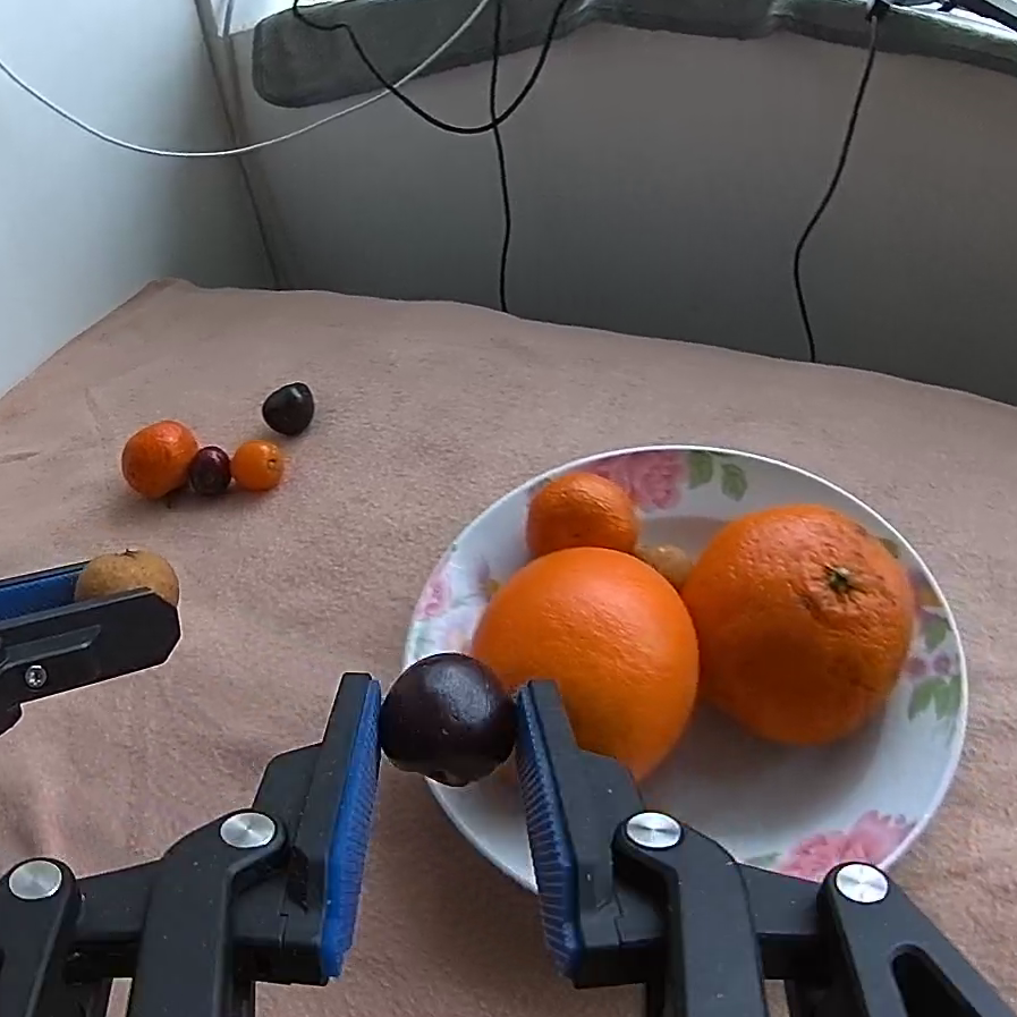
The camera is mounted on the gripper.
Would a sleeve tailored to the back orange near (x=799, y=623) be too loose on the dark plum? Yes
If this photo were rotated 90 degrees counterclockwise, would the back orange near (x=799, y=623) be below or above the dark plum? Above
If claim one is that the back orange near (x=799, y=623) is narrower than the dark plum and claim two is that the back orange near (x=799, y=623) is wider than the dark plum, which is mistaken, claim one or claim two? Claim one
If a point cloud filter discards everything nearer than a cutoff distance, which of the back orange near (x=799, y=623) or the dark plum could survive while the other is cut? The back orange
Does the flowered bowl near (x=867, y=827) appear somewhere other than left of the photo's centre? Yes
If the arm reached for the image centre instead of the flowered bowl near (x=867, y=827), which way would it need to shift to reach the flowered bowl near (x=867, y=827), right or left? Right
